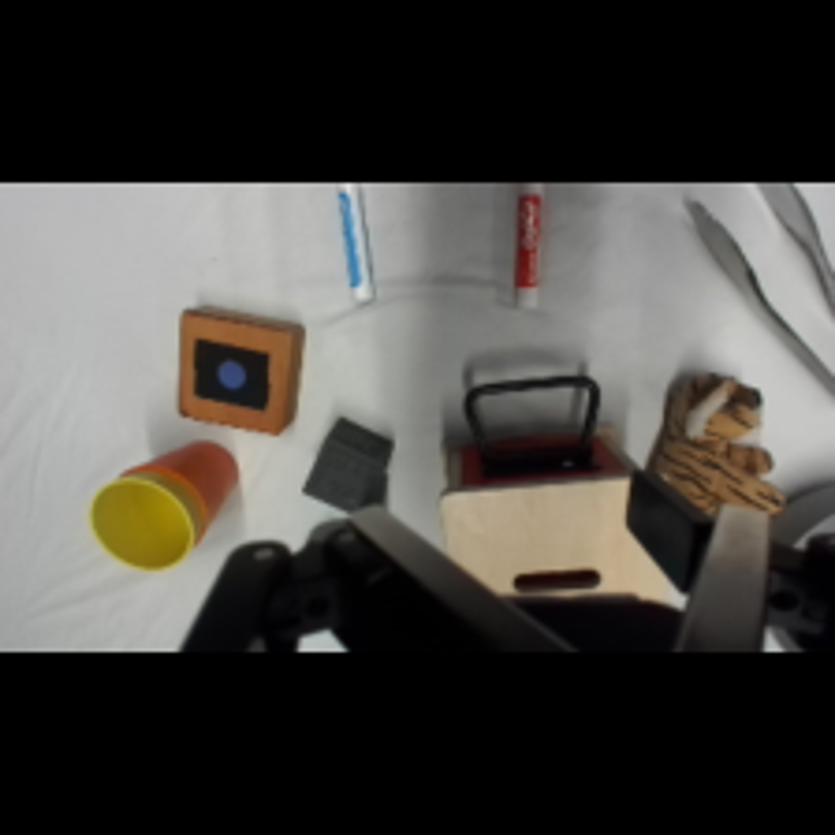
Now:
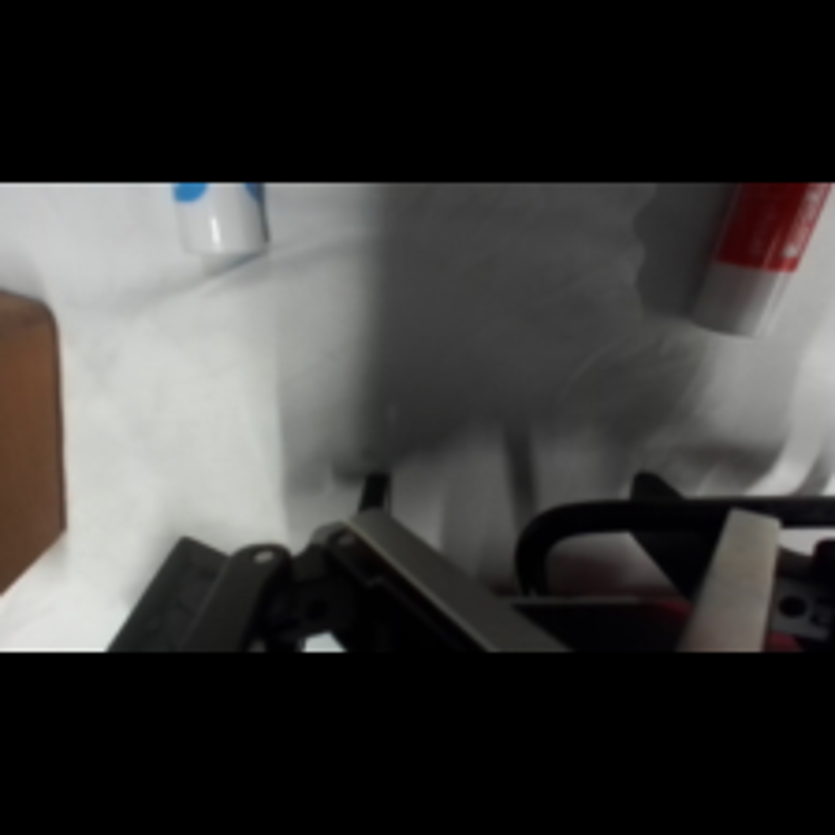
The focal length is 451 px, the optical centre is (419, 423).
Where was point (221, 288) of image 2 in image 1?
[360, 311]
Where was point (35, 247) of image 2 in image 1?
[303, 305]
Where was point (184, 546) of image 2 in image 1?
[340, 421]
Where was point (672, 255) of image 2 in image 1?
[504, 285]
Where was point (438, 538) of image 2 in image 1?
[441, 404]
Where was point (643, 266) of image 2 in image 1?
[495, 289]
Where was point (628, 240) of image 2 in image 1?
[488, 282]
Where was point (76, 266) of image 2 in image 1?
[315, 309]
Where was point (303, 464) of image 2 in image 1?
[387, 375]
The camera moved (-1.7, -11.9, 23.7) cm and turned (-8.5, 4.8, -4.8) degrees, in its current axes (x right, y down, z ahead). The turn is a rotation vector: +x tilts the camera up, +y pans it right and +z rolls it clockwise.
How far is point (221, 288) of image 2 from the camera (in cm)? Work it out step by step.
Match in image 1: (360, 311)
Lens distortion: small
With the camera's turn undone = (360, 311) rotated by (8.5, -4.8, 4.8) degrees = (330, 228)
Shift in x = 330 - 221 = 109 px
Pixels from centre = 330 - 419 = -89 px
Depth = (focal length * move right - pixels from centre * move ahead) / shift = (451 * (-1.7) - (-89) * 23.7) / 109 = (-766.7 - (-2109.3)) / 109 = 1342.6 / 109 = 12.3 cm
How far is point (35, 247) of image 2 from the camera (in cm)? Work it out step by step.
Match in image 1: (303, 305)
Lens distortion: small
With the camera's turn undone = (303, 305) rotated by (8.5, -4.8, 4.8) degrees = (268, 214)
Shift in x = 268 - 35 = 233 px
Pixels from centre = 268 - 419 = -151 px
Depth = (focal length * move right - pixels from centre * move ahead) / shift = (451 * (-1.7) - (-151) * 23.7) / 233 = (-766.7 - (-3578.7)) / 233 = 2812 / 233 = 12.1 cm
